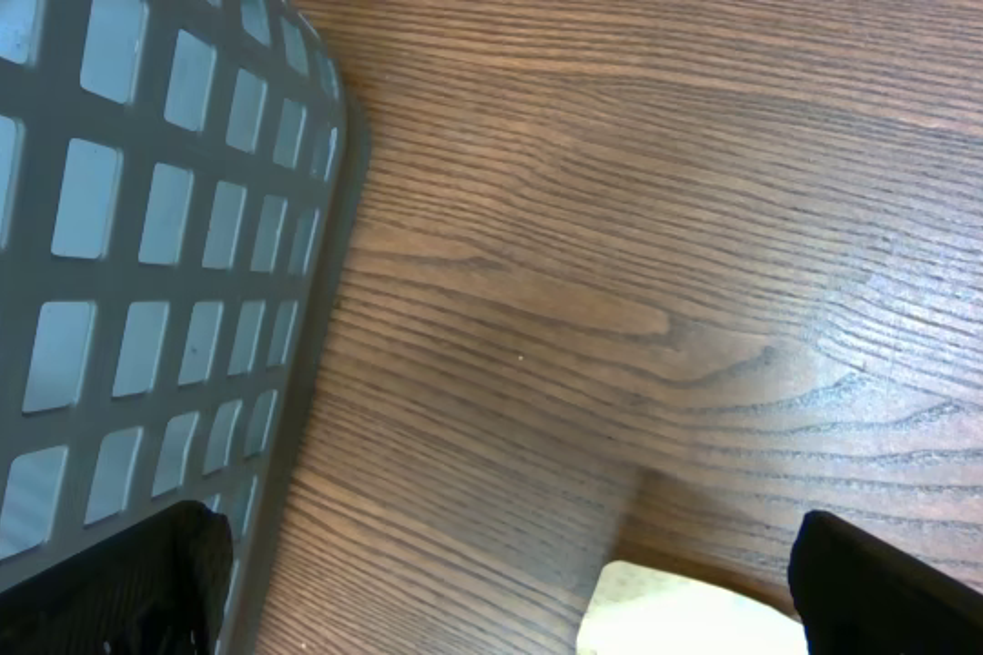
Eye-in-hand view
is it lined up with the grey basket at <144, 135> within 40mm or not
No
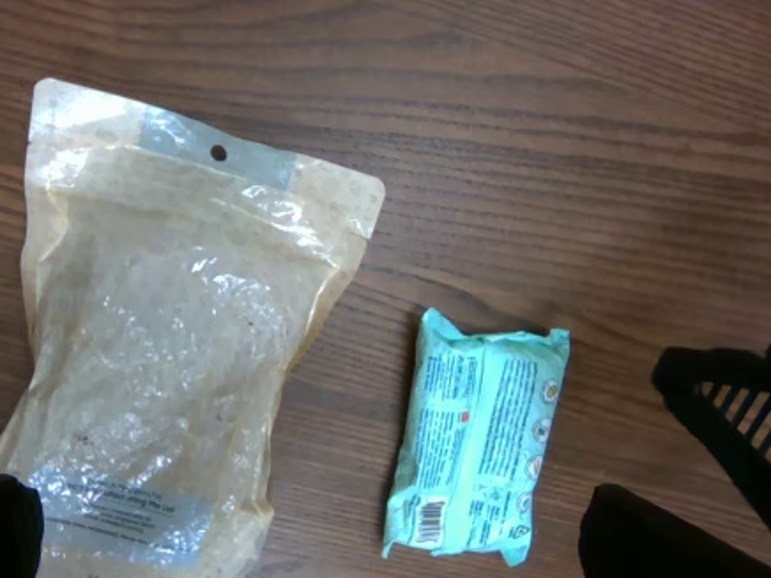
is it lined up with the tan pouch at <202, 228> within 20mm or not
No
